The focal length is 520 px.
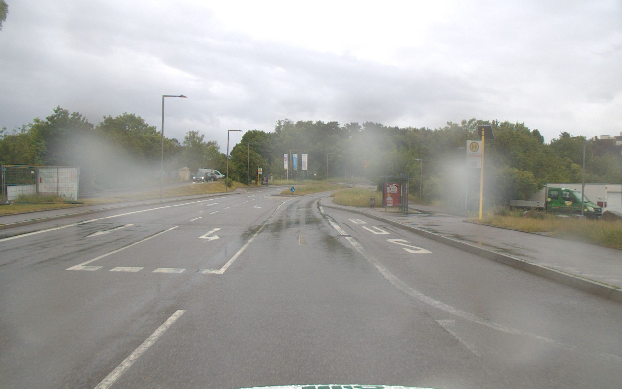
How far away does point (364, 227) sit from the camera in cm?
1954

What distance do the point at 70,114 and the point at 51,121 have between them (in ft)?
13.1

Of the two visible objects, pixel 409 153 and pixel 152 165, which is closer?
pixel 152 165

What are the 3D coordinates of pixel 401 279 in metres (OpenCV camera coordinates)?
(1.39, 1.38, 8.55)

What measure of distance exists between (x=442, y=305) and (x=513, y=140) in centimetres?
5849

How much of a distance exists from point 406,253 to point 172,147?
69.5 metres

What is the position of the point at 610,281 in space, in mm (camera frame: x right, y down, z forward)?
(4478, 1308, 7966)

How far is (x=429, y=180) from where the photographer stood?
171 ft

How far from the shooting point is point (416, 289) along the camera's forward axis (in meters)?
7.84

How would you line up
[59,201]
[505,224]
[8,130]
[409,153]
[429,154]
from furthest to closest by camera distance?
[409,153] > [429,154] > [8,130] > [59,201] > [505,224]

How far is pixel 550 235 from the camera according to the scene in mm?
14826

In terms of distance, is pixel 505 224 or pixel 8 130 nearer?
pixel 505 224

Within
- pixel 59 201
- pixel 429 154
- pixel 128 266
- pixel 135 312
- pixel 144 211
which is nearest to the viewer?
pixel 135 312

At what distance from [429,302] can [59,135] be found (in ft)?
140

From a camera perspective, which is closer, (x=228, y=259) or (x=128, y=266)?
(x=128, y=266)

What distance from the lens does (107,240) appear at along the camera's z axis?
42.0ft

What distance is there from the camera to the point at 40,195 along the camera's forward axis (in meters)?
27.7

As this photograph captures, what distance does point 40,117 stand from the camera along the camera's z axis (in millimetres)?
44519

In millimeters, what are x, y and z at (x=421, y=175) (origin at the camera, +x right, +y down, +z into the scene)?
(11564, -1660, 57148)

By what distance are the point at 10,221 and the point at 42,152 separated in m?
29.1

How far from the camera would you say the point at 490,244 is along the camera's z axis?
12778mm

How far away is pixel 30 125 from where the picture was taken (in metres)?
38.8

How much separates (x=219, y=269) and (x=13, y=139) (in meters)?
38.6
